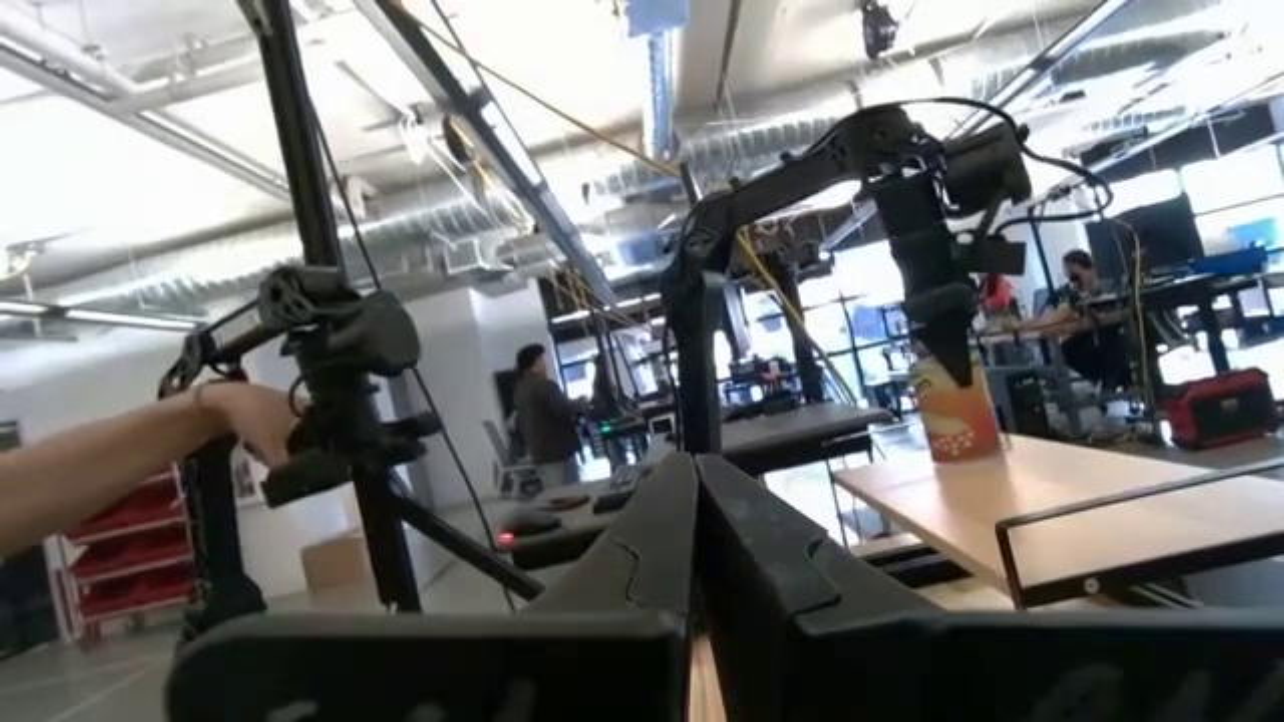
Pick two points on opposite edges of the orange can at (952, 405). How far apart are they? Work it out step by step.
Physical span ≈ 6.4 cm
Opposite edges: (922, 414), (989, 396)
Apparent span = √((989 − 922)² + (414 − 396)²) = 69 px
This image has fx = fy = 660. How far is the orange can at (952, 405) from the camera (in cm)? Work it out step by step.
Depth = focal length × physical span / apparent span = 660 × 6.4 / 69 = 61.2 cm
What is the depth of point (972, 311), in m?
0.573
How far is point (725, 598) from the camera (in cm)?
8.4
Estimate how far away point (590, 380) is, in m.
4.900
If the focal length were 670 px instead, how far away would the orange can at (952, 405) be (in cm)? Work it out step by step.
Depth = focal length × physical span / apparent span = 670 × 6.4 / 69 = 62.1 cm
